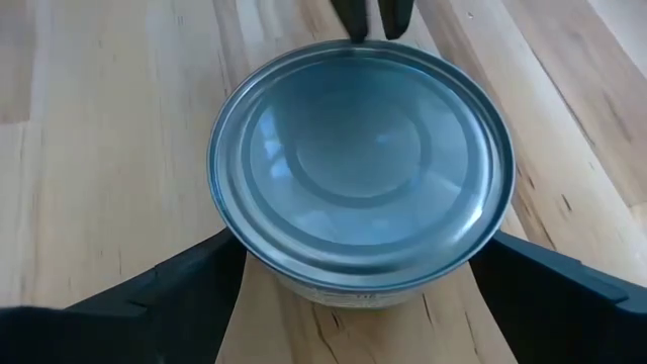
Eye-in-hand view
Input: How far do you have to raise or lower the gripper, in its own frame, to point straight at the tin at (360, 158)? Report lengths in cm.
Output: Looks like 3.0 cm up.
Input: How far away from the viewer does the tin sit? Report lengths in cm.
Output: Its depth is about 9.2 cm.
